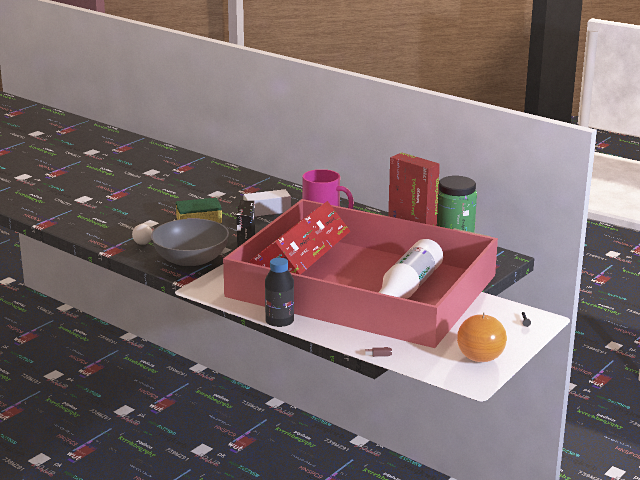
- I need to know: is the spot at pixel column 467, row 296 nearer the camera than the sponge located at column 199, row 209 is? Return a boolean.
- True
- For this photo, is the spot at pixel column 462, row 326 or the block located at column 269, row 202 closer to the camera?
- The spot at pixel column 462, row 326.
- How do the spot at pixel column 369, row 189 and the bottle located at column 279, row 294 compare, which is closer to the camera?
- The bottle located at column 279, row 294.
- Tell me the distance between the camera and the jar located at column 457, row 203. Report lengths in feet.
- 7.5 ft.
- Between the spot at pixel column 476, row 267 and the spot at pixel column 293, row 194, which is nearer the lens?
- The spot at pixel column 476, row 267.
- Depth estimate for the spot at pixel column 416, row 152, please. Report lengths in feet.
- 8.6 ft.
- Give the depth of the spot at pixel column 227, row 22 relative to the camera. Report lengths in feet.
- 15.6 ft.
